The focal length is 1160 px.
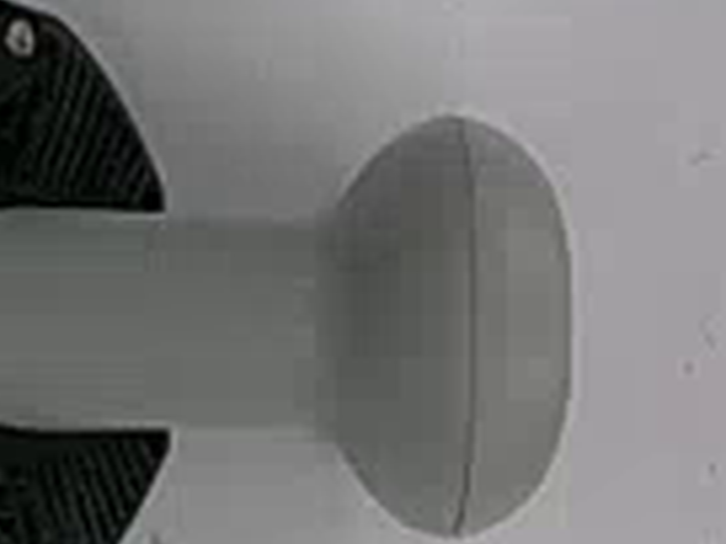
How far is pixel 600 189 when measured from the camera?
0.301 m

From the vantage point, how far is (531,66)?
0.291 metres

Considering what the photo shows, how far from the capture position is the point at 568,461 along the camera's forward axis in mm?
283

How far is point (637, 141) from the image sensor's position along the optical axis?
31.1cm

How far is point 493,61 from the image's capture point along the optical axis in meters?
0.284

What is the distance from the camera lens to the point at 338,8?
10.20 inches

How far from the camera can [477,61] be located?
0.281 metres

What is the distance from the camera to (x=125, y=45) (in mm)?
229
